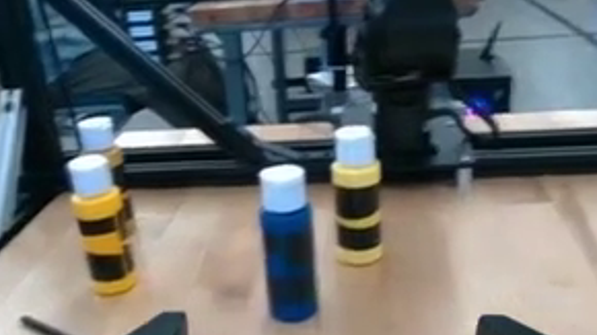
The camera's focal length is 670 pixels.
<question>Someone wants to drag the small yellow bottle at (95, 200) to the blue bottle at (287, 212). Do they drag it right or left in the picture?</question>
<answer>right</answer>
<question>Is the blue bottle at (287, 212) narrow enough to fit between the fingers when they open to 1 cm? Write 1 for yes and 0 for no.</question>
<answer>0</answer>
